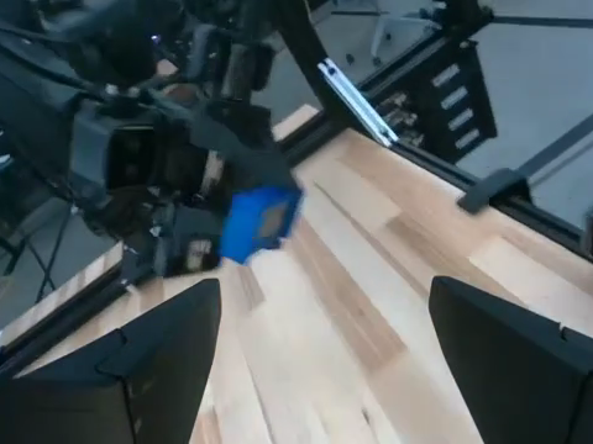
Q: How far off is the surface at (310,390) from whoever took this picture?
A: 339 mm.
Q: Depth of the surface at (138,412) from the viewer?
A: 61 mm.
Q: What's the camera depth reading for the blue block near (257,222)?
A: 203 mm.
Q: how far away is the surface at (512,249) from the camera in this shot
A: 333 mm.
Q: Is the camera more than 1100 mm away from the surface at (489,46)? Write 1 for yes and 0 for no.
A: 1
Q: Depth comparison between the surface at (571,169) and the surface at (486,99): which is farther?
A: The surface at (571,169).
